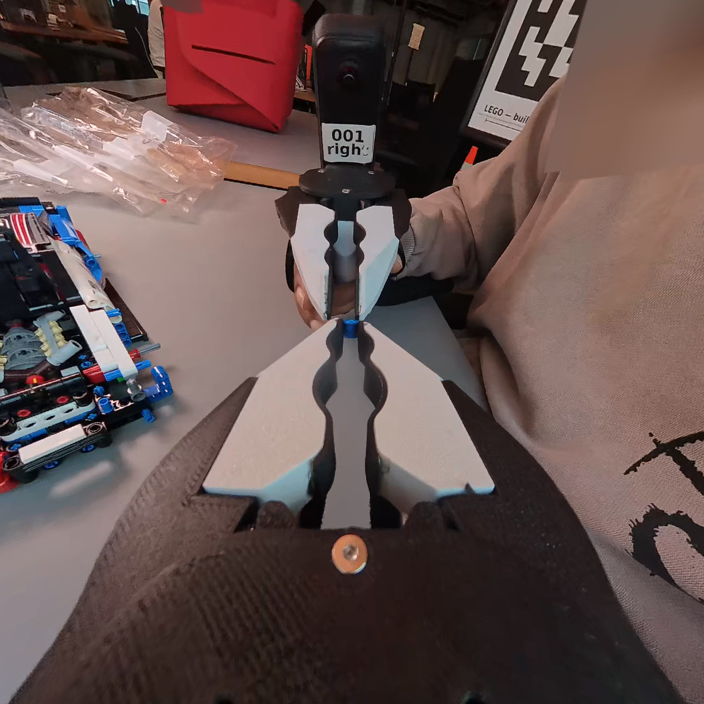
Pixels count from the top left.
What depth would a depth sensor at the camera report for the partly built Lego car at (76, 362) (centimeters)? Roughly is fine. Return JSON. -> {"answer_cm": 19}
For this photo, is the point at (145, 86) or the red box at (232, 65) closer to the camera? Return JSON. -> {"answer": "red box at (232, 65)"}
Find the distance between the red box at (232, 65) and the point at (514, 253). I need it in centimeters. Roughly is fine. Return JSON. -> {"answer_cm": 85}
